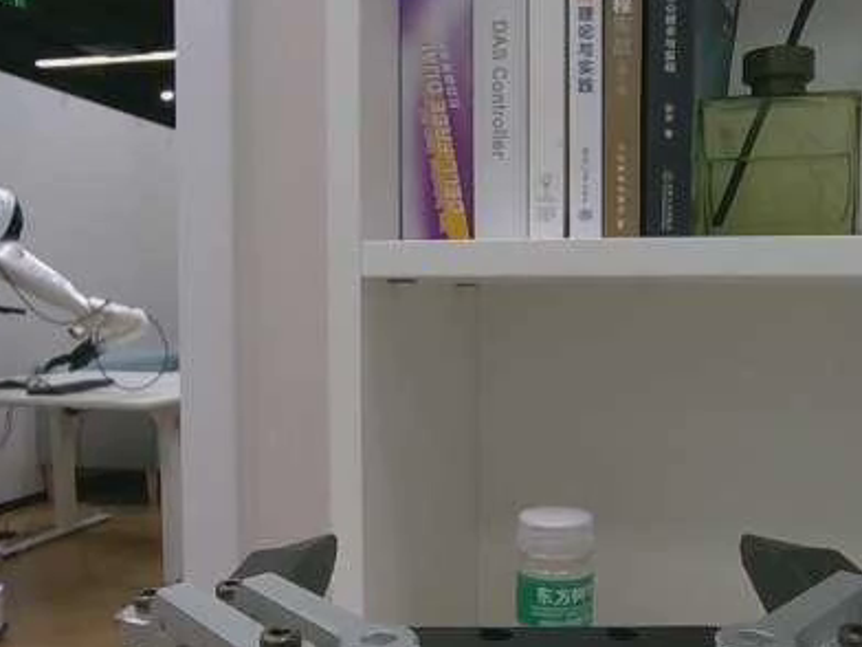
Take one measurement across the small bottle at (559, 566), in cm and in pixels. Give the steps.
Physical size ≈ 3.9 cm
Edge pixels: (520, 566), (594, 566)
Size in pixels = 594 - 520 = 74 px
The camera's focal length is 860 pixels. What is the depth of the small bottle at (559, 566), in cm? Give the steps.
Distance = focal length × physical size / size in pixels = 860 × 3.9 / 74 = 45.3 cm
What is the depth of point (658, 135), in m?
0.442
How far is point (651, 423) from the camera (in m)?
0.633
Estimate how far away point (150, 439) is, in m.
4.197
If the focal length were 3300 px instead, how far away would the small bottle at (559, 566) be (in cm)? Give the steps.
Distance = focal length × physical size / size in pixels = 3300 × 3.9 / 74 = 173.9 cm
